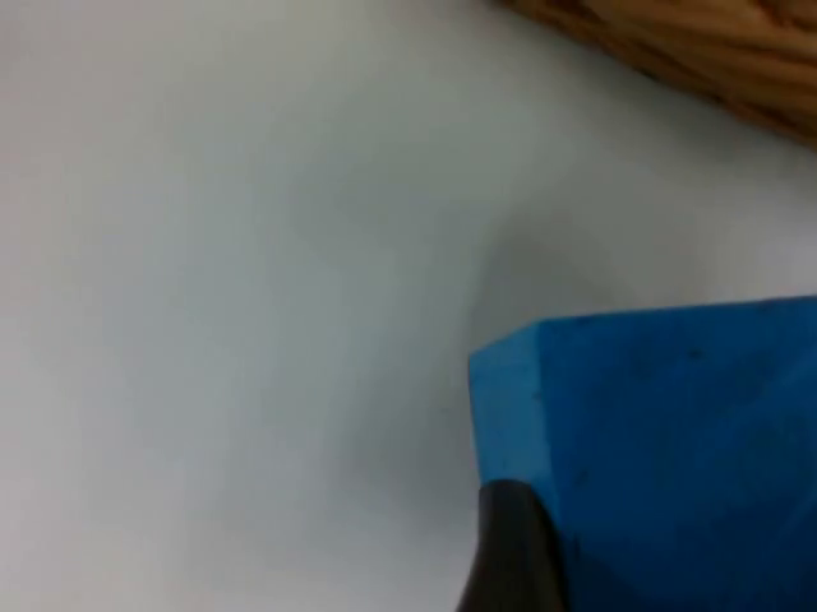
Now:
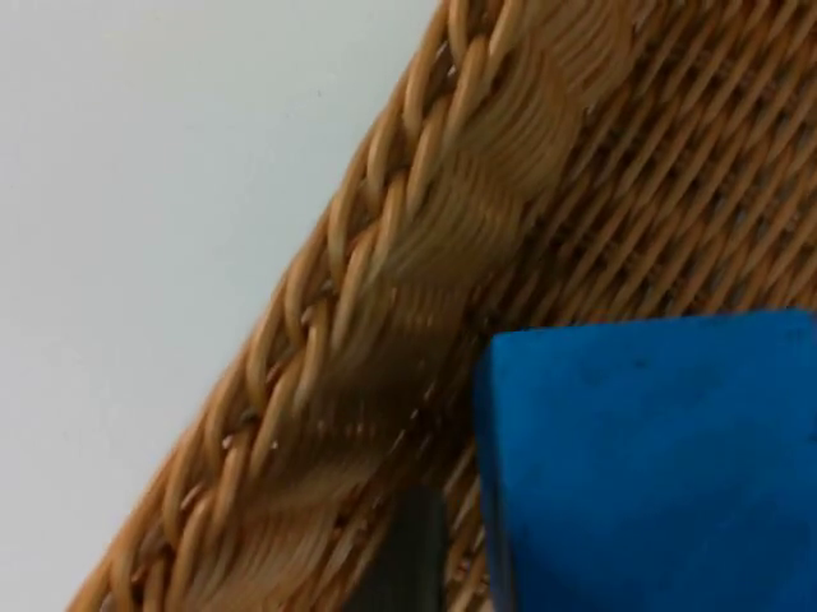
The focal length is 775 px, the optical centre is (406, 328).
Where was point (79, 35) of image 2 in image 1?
out of view
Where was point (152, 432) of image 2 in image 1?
out of view
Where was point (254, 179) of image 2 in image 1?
out of view
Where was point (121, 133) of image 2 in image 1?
out of view
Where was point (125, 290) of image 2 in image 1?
out of view
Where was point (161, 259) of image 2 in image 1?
out of view
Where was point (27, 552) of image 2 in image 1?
out of view
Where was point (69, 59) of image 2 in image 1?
out of view
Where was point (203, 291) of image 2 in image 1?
out of view
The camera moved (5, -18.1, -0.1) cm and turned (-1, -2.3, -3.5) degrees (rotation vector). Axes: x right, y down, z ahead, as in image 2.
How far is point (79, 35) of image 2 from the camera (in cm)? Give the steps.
In image 1: out of view, so can't triangulate
Estimated depth ≈ 19.3 cm
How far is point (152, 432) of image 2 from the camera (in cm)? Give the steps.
In image 1: out of view, so can't triangulate
Estimated depth ≈ 18.4 cm
